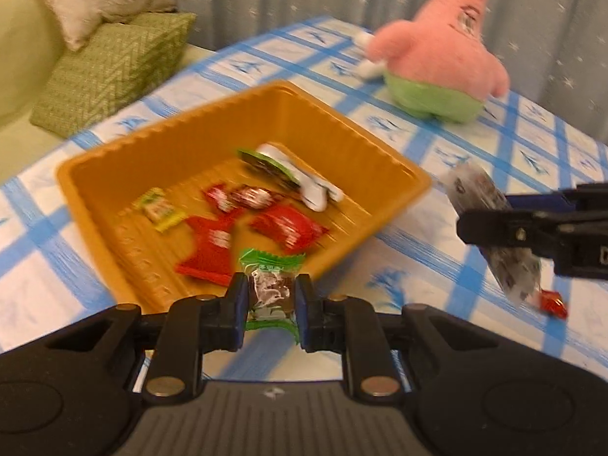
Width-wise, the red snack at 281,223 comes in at 34 mm.
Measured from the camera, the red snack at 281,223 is 312 mm away.
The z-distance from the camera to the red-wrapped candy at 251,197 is 346 mm.
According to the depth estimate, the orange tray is 365 mm from the camera.
